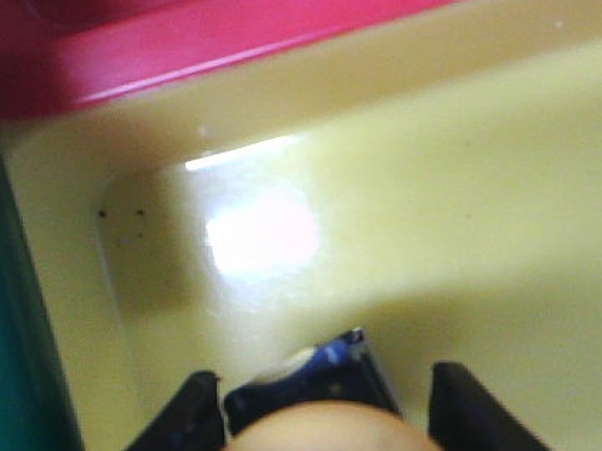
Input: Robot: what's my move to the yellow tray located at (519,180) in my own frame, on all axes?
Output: Right: 1.7 inches, up: 0.9 inches, forward: 2.5 inches
